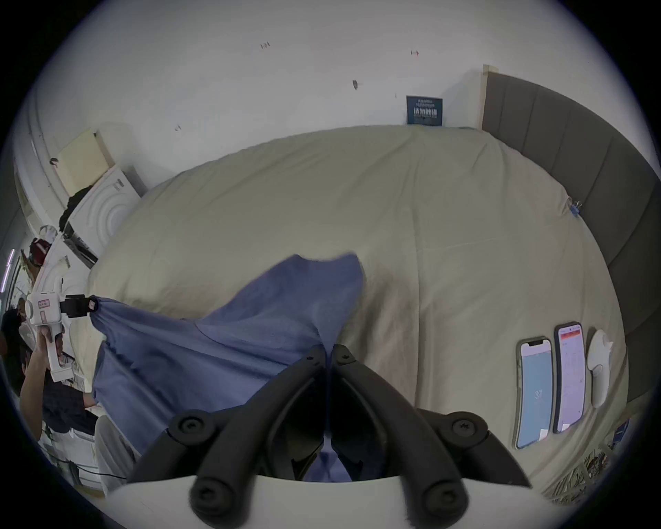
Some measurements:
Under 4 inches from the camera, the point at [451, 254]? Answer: no
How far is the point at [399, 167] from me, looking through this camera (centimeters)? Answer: 40.0
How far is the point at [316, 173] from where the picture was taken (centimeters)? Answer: 44.0
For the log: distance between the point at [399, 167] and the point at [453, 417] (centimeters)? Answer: 46.7
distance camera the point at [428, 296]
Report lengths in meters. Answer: 0.226
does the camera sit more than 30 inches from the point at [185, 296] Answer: no
